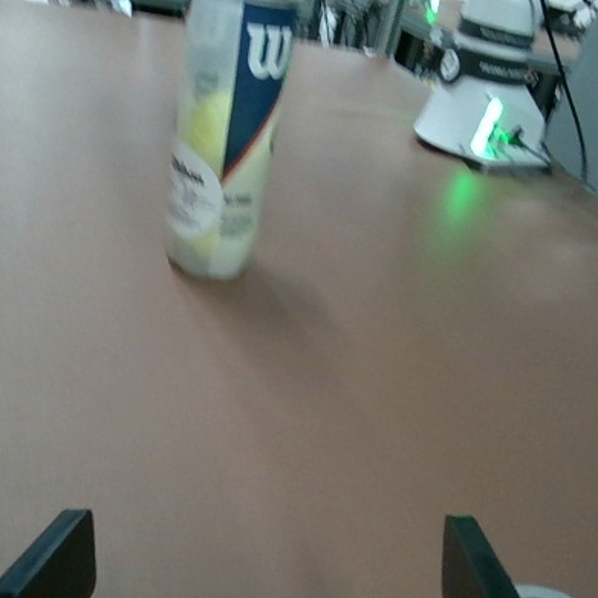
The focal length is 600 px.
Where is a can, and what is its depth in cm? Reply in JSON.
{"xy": [239, 19], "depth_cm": 36.7}
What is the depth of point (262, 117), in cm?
41.0
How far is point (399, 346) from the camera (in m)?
0.460
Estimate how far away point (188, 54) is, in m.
0.394
